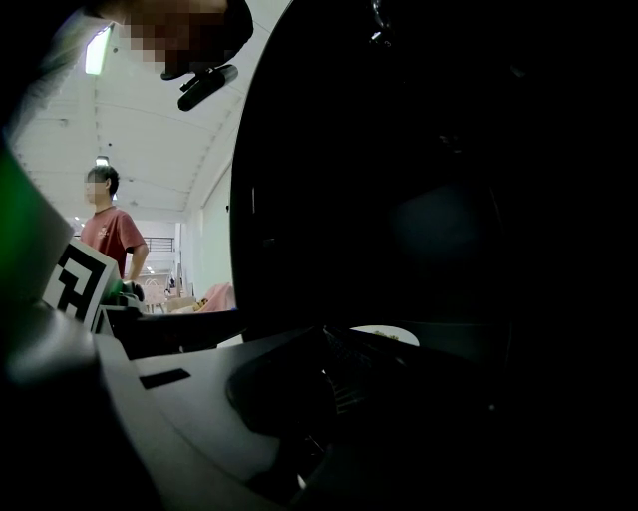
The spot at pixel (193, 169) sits 2.05 m from the camera.
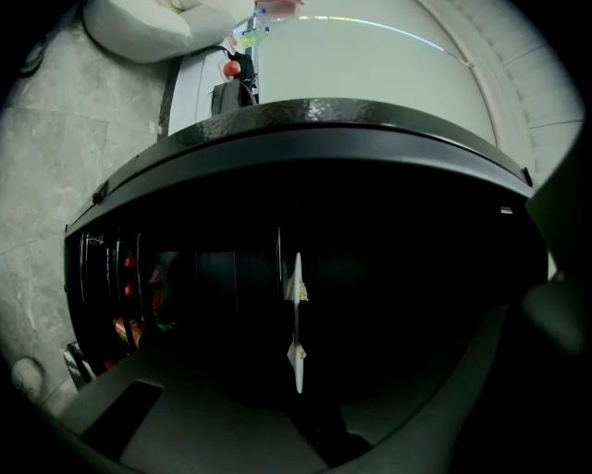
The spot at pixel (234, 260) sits 0.32 m from the camera.
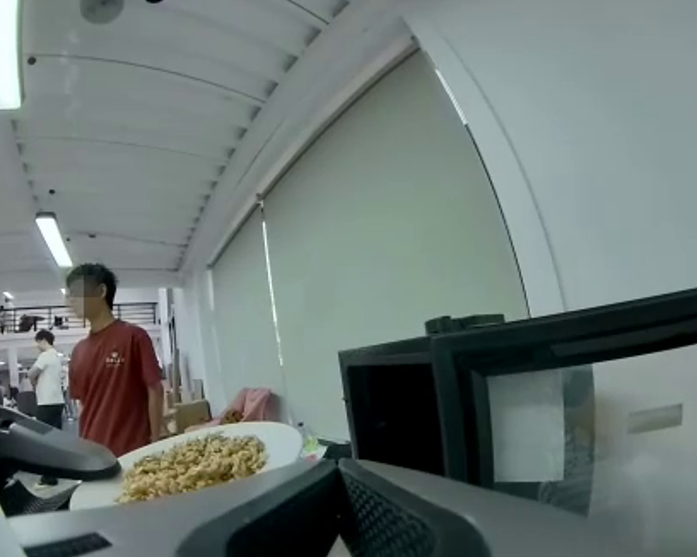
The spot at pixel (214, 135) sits 2.00 m from the camera.
